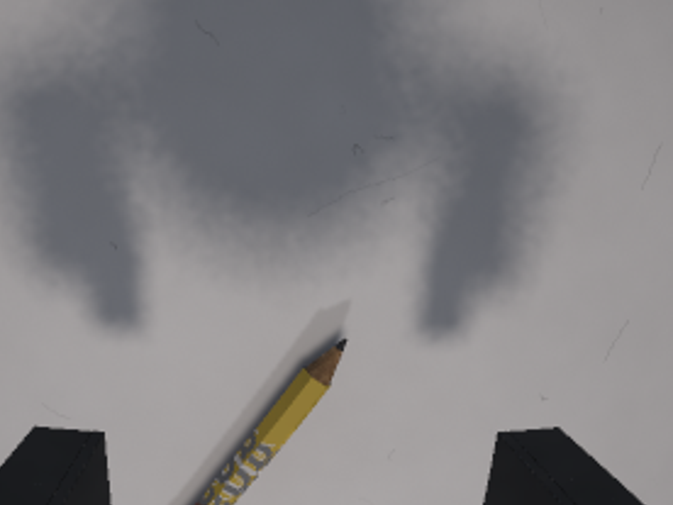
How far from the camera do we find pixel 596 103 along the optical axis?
0.532 feet

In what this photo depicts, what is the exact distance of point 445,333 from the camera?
168 mm

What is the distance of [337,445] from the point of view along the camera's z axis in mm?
170

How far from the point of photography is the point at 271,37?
147 mm

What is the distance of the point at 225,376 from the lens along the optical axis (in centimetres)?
16.1

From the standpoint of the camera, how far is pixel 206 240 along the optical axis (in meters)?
0.154

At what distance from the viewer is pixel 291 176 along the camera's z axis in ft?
0.506

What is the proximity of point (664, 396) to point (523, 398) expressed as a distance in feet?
0.207

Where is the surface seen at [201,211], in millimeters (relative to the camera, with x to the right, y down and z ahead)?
(-37, -12, 153)

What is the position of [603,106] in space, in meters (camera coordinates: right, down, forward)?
(0.085, -0.046, 0.162)

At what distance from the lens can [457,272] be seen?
0.541 feet
